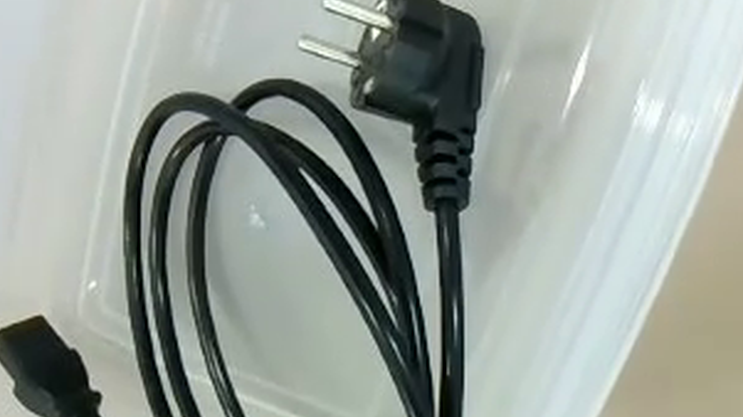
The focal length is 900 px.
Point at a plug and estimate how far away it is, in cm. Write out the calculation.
Location: (415, 62)
Edge pixels: (378, 115), (481, 33)
Span in the image = √((481 - 378)² + (115 - 33)²) = 132 px
Real span ≈ 3.4 cm
Distance from the camera = focal length × real span / span in the image = 900 × 3.4 / 132 = 23.2 cm
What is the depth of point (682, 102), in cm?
15.9
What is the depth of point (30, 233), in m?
0.299
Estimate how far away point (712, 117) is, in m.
0.159
